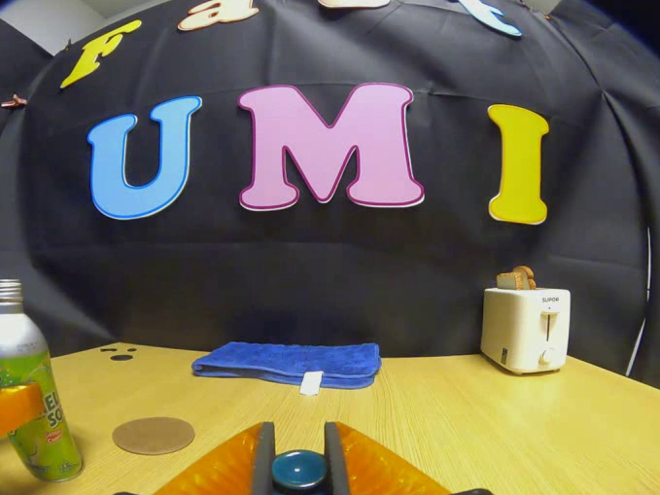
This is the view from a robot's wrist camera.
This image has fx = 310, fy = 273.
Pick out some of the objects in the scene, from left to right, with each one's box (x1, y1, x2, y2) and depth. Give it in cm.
blue letter U: [87, 96, 202, 220], 63.2 cm
round brown coaster: [112, 417, 194, 455], 30.0 cm
blue towel: [192, 342, 381, 389], 54.3 cm
pink letter M: [239, 84, 424, 210], 54.6 cm
white toaster: [480, 288, 571, 373], 44.2 cm
yellow letter I: [487, 104, 549, 225], 53.3 cm

